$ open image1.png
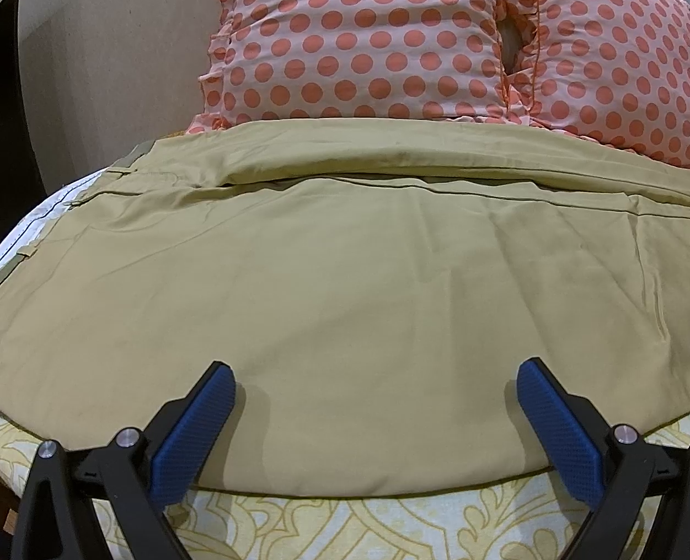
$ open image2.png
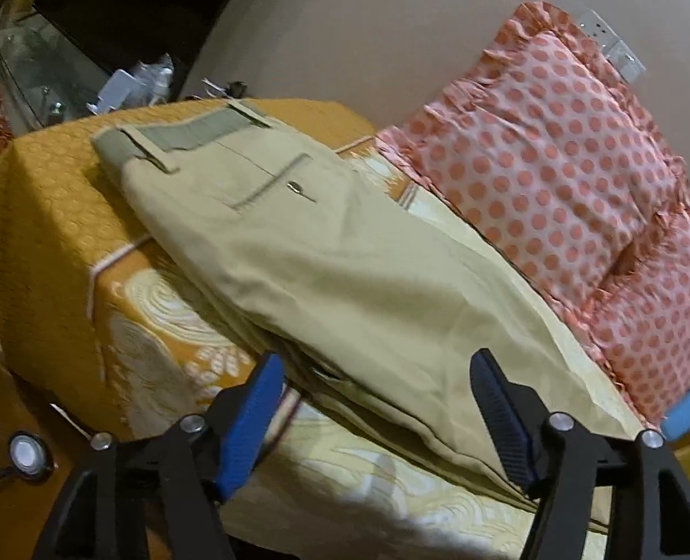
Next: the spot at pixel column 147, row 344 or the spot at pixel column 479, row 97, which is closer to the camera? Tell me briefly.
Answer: Looks like the spot at pixel column 147, row 344.
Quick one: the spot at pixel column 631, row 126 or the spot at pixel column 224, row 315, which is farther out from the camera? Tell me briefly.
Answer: the spot at pixel column 631, row 126
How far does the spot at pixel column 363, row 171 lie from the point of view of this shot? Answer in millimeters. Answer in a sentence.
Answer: The depth is 382 millimeters.
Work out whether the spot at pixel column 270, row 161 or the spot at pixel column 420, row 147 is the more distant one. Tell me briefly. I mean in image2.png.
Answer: the spot at pixel column 420, row 147
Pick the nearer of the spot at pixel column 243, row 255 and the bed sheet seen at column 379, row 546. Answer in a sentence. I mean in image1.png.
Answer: The closer one is the bed sheet seen at column 379, row 546.
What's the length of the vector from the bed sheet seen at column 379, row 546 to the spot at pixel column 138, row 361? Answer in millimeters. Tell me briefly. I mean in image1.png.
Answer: Somewhere around 120 millimeters.
